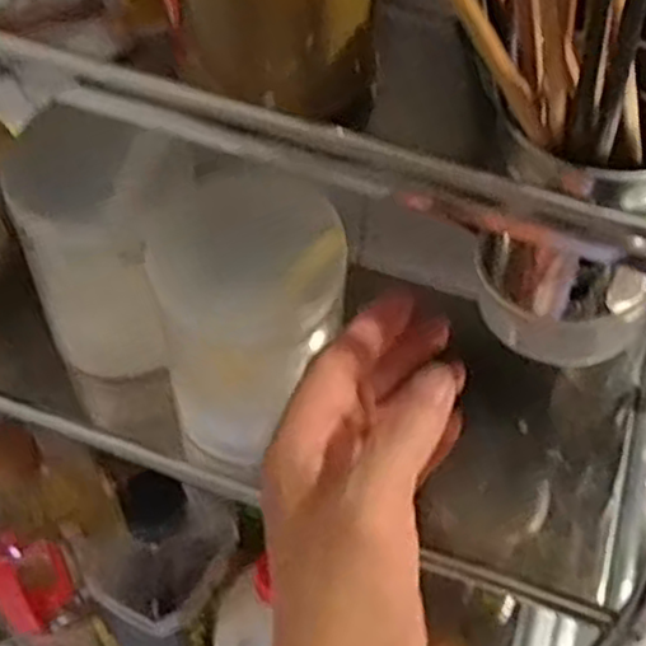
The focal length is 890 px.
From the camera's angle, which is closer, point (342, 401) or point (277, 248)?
point (342, 401)

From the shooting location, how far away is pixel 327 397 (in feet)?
1.145

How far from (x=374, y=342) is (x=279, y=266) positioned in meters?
0.060

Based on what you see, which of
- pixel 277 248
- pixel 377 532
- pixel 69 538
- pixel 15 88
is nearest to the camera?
pixel 377 532

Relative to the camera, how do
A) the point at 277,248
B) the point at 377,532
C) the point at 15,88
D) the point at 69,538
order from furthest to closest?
the point at 69,538 → the point at 277,248 → the point at 15,88 → the point at 377,532

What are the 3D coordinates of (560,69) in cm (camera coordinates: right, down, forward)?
(8.3, -8.9, 30.1)

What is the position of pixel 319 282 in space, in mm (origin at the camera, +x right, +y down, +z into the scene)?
(-1, -17, 384)

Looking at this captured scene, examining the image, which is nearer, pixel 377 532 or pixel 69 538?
pixel 377 532

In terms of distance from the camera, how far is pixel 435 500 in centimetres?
56.5

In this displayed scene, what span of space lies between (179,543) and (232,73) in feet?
1.017

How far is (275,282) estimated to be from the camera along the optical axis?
38.6 centimetres

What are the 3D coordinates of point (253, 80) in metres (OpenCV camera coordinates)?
(-0.025, -0.087, 0.315)

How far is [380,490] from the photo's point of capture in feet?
1.010

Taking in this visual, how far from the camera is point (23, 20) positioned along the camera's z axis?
1.091 ft

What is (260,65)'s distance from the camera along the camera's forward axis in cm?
31.0

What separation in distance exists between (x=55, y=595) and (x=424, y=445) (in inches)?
15.97

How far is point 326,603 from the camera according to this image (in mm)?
300

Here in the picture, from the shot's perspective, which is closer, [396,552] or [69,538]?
[396,552]

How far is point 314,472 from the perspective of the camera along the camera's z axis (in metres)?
0.328

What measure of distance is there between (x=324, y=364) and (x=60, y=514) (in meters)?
0.275

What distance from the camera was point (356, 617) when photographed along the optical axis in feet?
0.986

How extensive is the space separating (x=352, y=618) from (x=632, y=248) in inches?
5.98

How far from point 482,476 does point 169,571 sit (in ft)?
0.638
